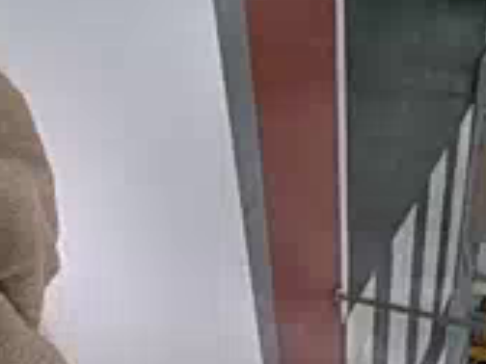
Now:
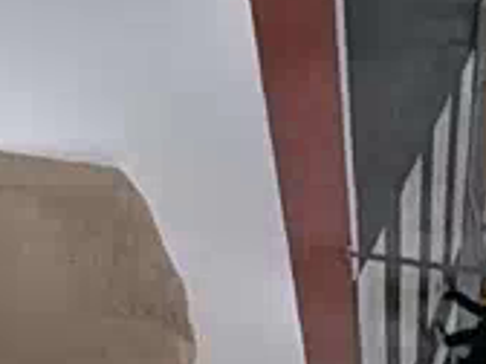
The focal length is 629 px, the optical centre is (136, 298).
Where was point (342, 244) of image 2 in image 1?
[332, 286]
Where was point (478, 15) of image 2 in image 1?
[479, 71]
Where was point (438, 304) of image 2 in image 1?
[426, 352]
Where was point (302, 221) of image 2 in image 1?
[293, 262]
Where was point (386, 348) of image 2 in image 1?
out of view
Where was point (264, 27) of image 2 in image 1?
[265, 77]
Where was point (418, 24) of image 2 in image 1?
[418, 78]
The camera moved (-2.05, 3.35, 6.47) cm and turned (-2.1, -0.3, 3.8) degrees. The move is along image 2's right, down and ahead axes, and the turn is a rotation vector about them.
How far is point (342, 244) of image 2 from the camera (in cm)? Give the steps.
Match in image 1: (332, 286)
Lens distortion: small
With the camera's turn undone = (332, 286) rotated by (2.1, 0.3, -3.8) degrees = (334, 250)
Parallax in x = 334 - 342 = -8 px, too small to triangulate
Depth by eye ≈ 345.0 cm
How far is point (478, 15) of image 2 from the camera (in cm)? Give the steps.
Match in image 1: (479, 71)
Lens distortion: too large to triangulate
Depth by eye ≈ 565.3 cm
